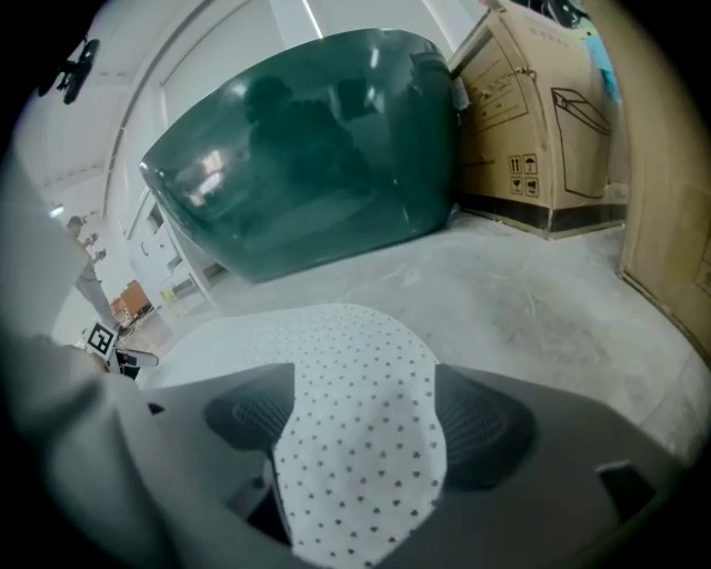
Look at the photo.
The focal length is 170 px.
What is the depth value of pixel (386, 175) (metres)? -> about 0.328 metres
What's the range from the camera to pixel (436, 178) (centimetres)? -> about 34.7 centimetres
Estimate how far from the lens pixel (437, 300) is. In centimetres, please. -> about 21.9 centimetres
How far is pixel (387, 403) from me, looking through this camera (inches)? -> about 4.8 inches
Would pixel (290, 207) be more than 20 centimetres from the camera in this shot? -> yep
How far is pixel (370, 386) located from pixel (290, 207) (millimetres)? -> about 395 millimetres
